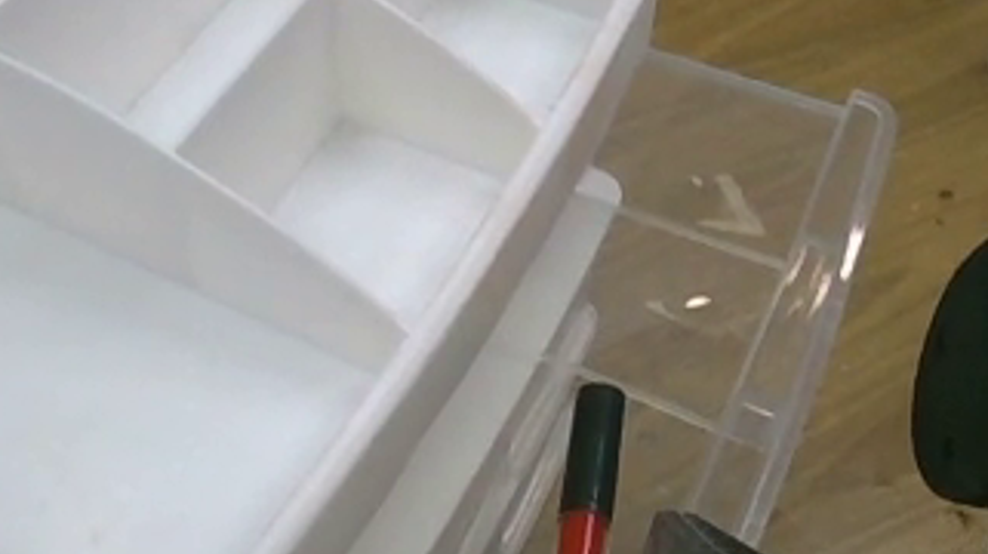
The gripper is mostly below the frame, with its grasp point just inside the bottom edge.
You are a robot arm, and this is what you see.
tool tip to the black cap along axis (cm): 9.4
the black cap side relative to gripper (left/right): right
